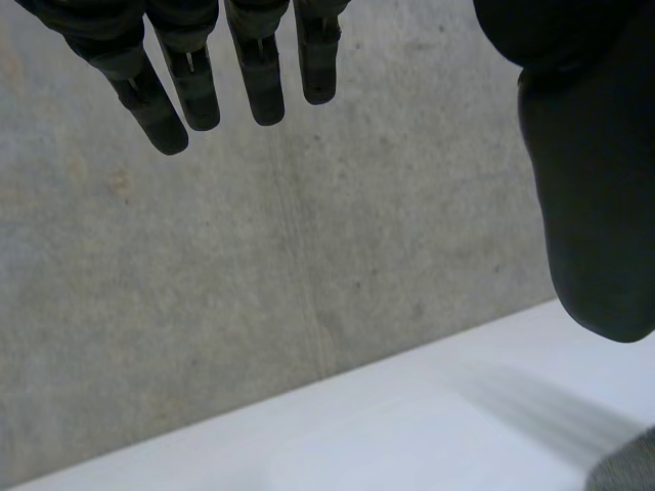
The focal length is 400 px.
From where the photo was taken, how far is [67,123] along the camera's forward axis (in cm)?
58.3

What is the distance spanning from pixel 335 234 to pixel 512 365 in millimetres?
362

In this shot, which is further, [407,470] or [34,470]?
[34,470]

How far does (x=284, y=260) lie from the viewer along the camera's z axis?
27.32 inches

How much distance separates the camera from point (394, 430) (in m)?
0.535

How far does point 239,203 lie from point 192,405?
34.3cm

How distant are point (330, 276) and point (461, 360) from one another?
270 millimetres

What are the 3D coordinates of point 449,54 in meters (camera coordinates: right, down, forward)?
(0.235, -0.377, 0.774)

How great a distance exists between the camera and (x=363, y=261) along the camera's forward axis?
740 millimetres

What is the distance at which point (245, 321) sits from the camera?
678mm

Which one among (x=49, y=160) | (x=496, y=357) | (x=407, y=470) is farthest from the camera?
(x=496, y=357)

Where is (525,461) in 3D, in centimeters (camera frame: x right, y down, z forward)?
(21.0, 22.8, 42.5)

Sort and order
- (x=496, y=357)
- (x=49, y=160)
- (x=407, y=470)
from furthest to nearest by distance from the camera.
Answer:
1. (x=496, y=357)
2. (x=49, y=160)
3. (x=407, y=470)

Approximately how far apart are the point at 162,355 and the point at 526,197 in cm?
76.9

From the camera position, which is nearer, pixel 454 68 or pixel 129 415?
pixel 129 415

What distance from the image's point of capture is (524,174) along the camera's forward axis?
0.842 meters

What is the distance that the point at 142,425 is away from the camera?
0.636 m

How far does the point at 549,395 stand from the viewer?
1.757 feet

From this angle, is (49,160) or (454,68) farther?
(454,68)

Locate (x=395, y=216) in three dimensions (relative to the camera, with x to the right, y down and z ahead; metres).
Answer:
(0.126, -0.061, 0.755)

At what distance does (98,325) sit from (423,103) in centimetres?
67.9

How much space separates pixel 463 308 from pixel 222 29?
0.672 metres

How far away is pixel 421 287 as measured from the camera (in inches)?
30.74
